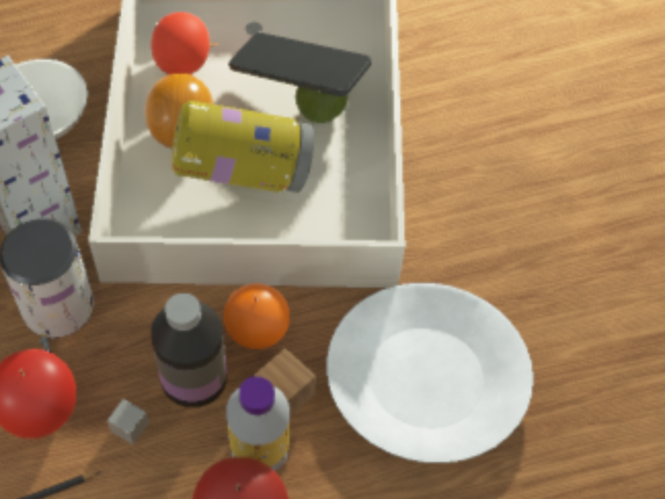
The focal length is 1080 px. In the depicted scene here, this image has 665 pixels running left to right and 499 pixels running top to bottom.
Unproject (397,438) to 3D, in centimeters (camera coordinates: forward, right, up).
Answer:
(99.0, 5.7, -17.1)

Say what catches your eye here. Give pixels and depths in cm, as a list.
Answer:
- block (290, 378): 98.9 cm
- jar (241, 148): 106.2 cm
- can (46, 278): 95.8 cm

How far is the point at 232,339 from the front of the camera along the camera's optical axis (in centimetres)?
105.4

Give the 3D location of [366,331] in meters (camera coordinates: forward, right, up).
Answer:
(1.051, 0.031, -0.079)

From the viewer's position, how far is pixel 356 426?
3.234 feet

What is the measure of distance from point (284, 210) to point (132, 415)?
285mm

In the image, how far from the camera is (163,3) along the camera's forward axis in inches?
51.10

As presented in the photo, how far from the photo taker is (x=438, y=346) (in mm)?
1055

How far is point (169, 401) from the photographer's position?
1015 millimetres

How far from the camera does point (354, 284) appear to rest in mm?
1088

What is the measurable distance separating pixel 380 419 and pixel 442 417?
5.7 centimetres

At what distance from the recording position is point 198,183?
115.2cm

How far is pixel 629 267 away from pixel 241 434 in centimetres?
43.7

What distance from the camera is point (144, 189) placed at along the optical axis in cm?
114.6
